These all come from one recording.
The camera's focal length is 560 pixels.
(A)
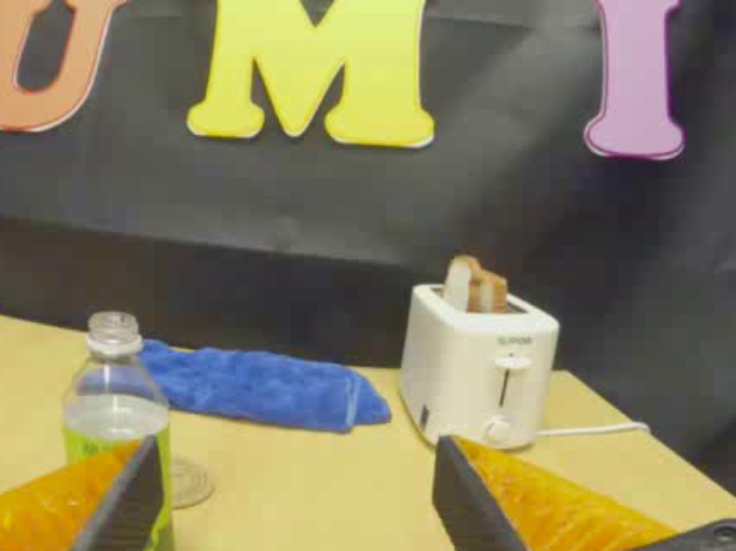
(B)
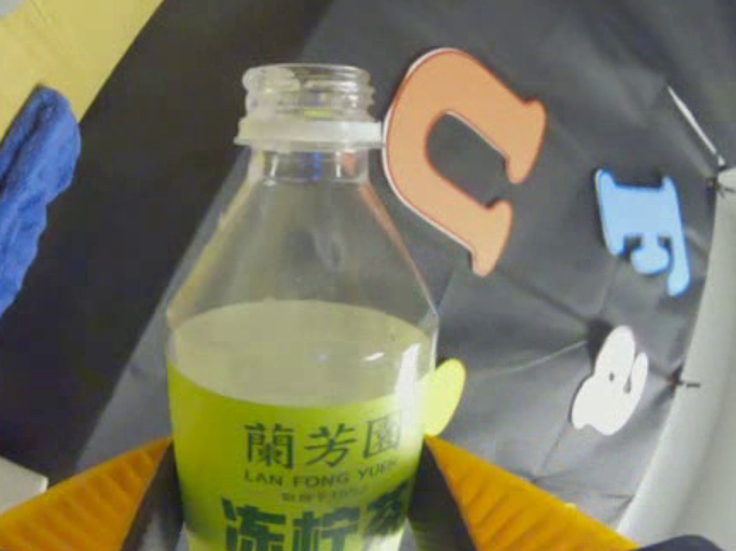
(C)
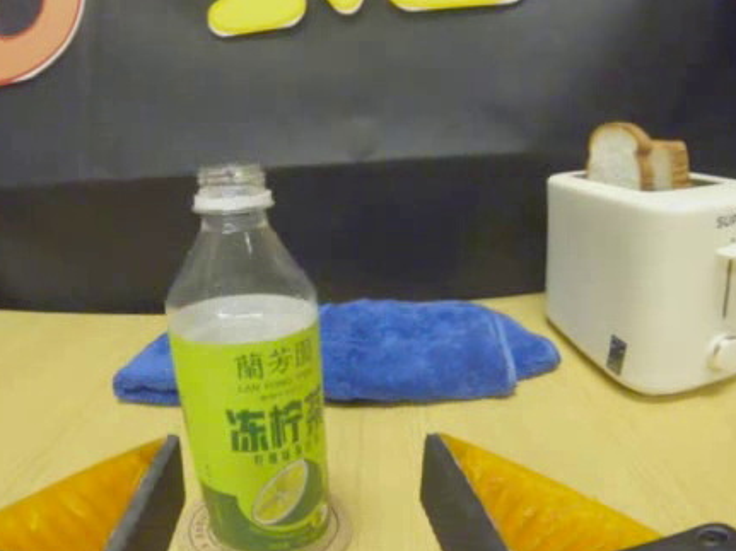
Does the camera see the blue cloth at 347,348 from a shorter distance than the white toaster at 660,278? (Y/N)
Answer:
N.
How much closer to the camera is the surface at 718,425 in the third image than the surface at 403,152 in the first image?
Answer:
16.6 inches.
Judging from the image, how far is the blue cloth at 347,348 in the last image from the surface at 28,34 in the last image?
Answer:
26.0 inches.
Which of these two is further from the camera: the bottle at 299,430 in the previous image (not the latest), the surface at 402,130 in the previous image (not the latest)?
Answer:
The surface at 402,130 in the previous image (not the latest).
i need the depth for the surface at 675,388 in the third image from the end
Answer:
28.3 inches.
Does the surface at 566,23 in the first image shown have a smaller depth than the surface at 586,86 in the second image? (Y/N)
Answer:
Y.
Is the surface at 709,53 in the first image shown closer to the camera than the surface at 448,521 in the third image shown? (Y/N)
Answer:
N.
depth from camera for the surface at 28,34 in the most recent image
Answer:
23.7 inches.
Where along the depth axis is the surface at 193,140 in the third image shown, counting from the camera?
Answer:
23.4 inches.
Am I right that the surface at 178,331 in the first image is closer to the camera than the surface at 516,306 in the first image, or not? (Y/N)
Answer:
N.
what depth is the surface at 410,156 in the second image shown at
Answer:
31.3 inches.
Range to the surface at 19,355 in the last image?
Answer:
20.3 inches.
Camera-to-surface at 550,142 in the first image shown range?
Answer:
27.1 inches.
